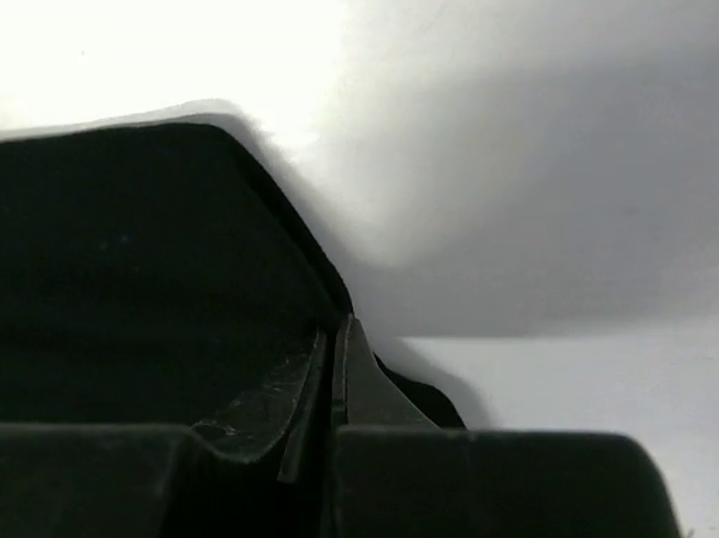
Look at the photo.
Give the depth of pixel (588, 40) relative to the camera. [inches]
4.3 inches or so.
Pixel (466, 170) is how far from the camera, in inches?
About 4.8 inches from the camera.
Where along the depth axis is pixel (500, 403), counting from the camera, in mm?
Approximately 152 millimeters.
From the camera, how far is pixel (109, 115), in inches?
It's roughly 4.9 inches from the lens.
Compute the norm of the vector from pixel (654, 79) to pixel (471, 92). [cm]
Around 3.7 centimeters, point to point.
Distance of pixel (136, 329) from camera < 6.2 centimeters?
no
